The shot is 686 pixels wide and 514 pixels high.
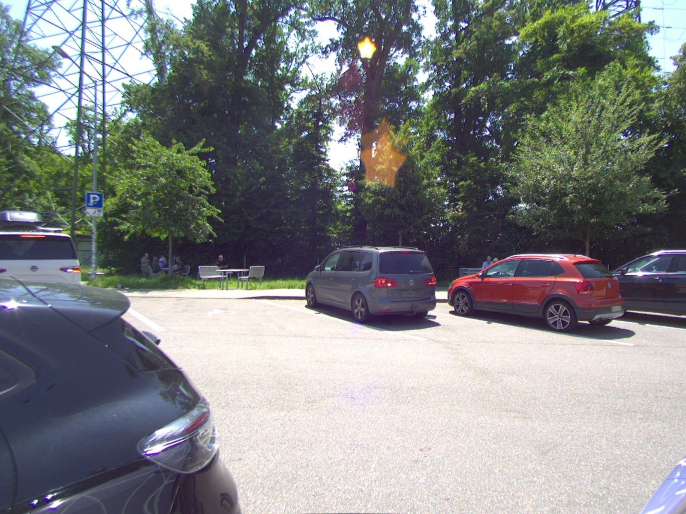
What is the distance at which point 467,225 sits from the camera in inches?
963

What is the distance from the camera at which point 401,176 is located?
1851 centimetres

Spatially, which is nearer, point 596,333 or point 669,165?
point 596,333

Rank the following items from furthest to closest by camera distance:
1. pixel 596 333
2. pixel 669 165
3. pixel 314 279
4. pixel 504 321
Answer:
pixel 669 165 > pixel 314 279 > pixel 504 321 > pixel 596 333

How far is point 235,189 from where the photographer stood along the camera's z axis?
27278 millimetres

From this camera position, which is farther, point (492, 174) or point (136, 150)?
point (492, 174)

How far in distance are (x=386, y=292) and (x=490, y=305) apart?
2.64 metres

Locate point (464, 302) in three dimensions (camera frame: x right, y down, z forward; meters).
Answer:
(2.94, 1.05, 10.23)

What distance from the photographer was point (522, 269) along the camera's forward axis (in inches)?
356

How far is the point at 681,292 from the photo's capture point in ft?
29.2

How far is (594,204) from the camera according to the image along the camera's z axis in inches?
645

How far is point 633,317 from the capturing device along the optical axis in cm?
976

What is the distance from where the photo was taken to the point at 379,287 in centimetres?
866

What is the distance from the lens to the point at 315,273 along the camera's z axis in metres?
11.3

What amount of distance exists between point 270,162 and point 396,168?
1404cm

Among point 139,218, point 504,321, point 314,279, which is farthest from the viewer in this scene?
point 139,218

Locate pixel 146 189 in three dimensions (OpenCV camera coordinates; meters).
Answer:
(-7.97, -2.63, 17.43)

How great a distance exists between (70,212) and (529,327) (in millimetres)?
34918

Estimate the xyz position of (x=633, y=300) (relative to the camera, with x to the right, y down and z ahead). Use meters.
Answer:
(6.69, 0.95, 9.67)

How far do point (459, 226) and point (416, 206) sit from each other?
762 cm

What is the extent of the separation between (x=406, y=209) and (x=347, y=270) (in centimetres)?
916

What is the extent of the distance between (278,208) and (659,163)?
2049cm

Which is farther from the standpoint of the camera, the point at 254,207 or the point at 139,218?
the point at 254,207
